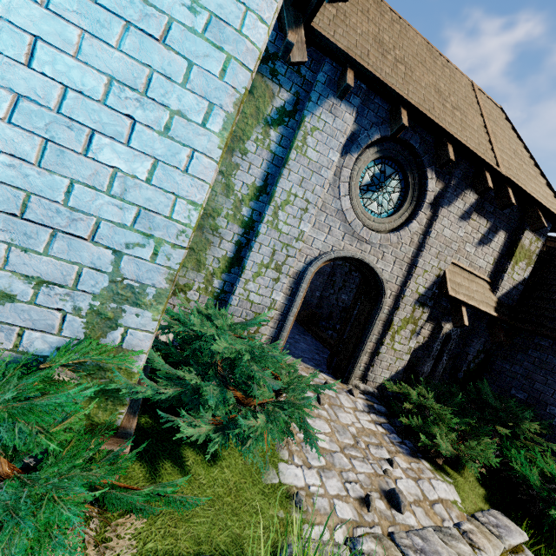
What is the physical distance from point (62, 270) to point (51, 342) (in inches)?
22.3

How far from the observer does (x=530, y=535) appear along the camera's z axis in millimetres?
4828

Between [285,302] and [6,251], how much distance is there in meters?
4.45

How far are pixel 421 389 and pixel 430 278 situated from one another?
8.52 ft

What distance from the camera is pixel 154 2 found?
6.36ft

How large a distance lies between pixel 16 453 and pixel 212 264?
3980 mm

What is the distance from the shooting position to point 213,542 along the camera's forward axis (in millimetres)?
2418

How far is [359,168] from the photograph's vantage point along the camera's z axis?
594 centimetres

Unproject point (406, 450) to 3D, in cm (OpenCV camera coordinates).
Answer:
(234, 315, 508)

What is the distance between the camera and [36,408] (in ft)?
5.13

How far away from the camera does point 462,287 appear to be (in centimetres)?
697

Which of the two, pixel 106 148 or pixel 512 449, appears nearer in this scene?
pixel 106 148

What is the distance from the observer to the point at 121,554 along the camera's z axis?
188cm

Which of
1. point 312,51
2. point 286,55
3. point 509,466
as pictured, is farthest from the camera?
point 509,466

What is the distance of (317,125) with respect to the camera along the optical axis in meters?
5.25

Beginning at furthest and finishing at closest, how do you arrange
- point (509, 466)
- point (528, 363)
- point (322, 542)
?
1. point (528, 363)
2. point (509, 466)
3. point (322, 542)

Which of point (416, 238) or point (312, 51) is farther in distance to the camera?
point (416, 238)

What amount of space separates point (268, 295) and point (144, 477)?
11.6 feet

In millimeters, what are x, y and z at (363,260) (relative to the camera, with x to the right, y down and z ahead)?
(1877, -391, 6098)

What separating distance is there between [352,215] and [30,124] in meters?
5.17

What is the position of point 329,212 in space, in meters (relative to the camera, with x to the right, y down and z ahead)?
(1.07, -1.36, 5.77)

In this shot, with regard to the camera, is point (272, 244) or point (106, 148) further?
point (272, 244)

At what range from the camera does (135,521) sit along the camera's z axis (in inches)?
85.5
